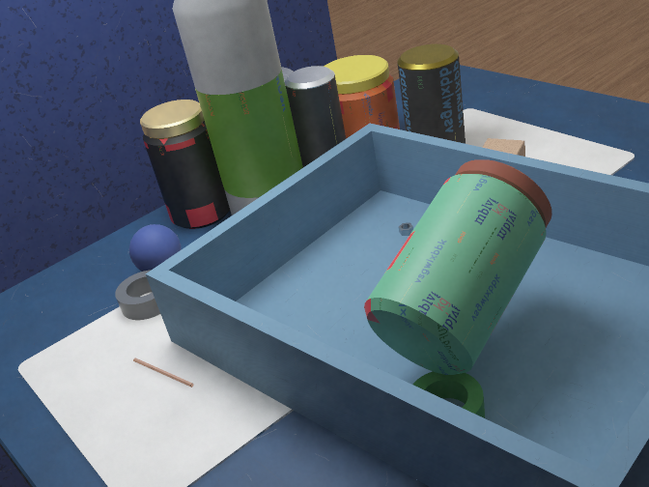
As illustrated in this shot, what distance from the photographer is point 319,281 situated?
69.8 centimetres

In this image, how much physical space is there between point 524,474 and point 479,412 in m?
0.10

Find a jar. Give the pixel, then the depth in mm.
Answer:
(184,163), 777 mm

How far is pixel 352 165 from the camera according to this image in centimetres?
76.8

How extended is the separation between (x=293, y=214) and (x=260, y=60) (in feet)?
0.48

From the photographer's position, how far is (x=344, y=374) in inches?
19.32

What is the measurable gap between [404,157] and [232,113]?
179 millimetres

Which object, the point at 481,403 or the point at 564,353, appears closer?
the point at 481,403

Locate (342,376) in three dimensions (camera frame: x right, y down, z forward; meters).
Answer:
(0.012, 0.088, 0.494)

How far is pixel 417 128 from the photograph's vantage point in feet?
2.69

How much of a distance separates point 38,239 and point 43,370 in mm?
433

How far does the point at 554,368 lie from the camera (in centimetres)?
55.5

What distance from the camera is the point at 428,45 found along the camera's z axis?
820mm

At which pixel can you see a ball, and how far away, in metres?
(153, 246), 0.728 metres

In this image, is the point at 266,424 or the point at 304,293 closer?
the point at 266,424

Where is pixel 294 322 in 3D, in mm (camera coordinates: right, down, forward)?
(-27, 69, 655)

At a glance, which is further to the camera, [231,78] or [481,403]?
[231,78]

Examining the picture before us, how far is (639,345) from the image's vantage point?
559mm

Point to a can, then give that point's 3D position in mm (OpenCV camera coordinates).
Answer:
(315, 111), at (-9, -136, 772)

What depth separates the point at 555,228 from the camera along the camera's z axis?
0.68 meters
